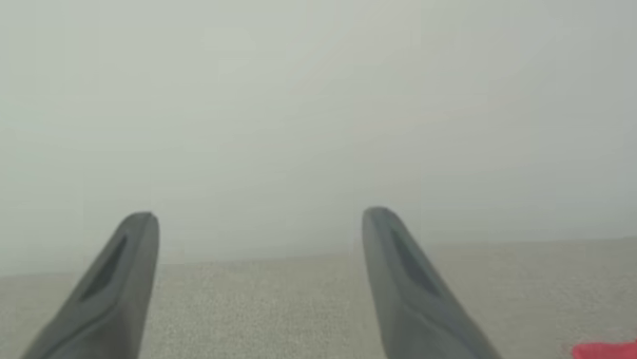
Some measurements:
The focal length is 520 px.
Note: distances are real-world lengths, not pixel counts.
How far would I have to move to get from the spot at (x=210, y=201) to the spot at (x=507, y=216) in a straight line?
37.2 cm.
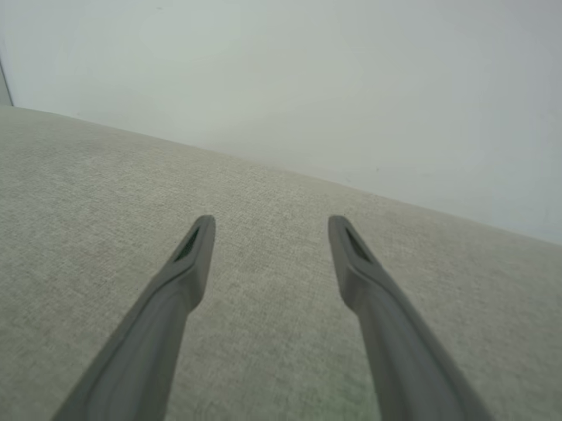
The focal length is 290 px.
How far would I have to move to get from the pale wall at pixel (x=304, y=88) to the spot at (x=23, y=156) in a straight line?
36.9 cm.
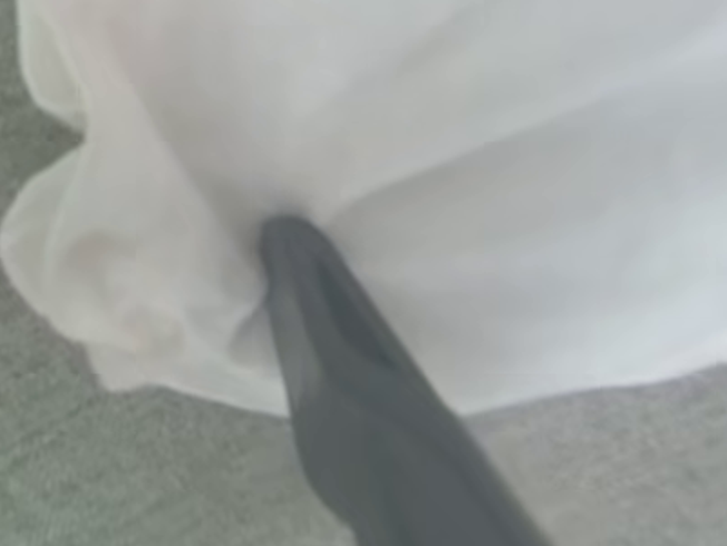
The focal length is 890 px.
How far would I have to move to get from the spot at (x=100, y=439) to the spot at (x=213, y=283) in a straight line?
2.6 cm.
